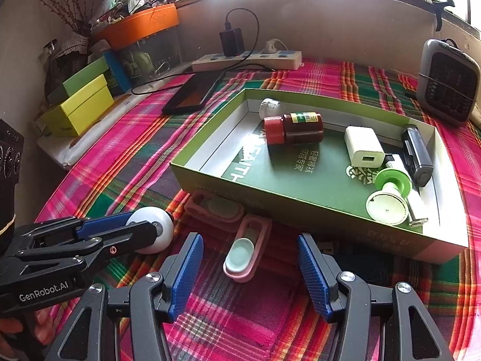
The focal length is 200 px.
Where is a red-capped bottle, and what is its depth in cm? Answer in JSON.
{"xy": [294, 128], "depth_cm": 18.1}
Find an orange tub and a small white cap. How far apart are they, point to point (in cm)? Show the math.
Orange tub: pixel (140, 26), depth ~ 33.7 cm
Small white cap: pixel (269, 106), depth ~ 21.5 cm
Offset across the image ~ 42.3 cm
Depth offset = 33.7 - 21.5 = 12.2 cm
Total distance = sqrt(offset across the image**2 + depth offset**2) = sqrt(42.3**2 + 12.2**2) = 44.0 cm
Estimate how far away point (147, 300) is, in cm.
6.2
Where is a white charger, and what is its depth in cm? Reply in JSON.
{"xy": [364, 150], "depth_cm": 15.8}
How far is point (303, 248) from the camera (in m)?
0.104
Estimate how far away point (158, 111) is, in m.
0.319
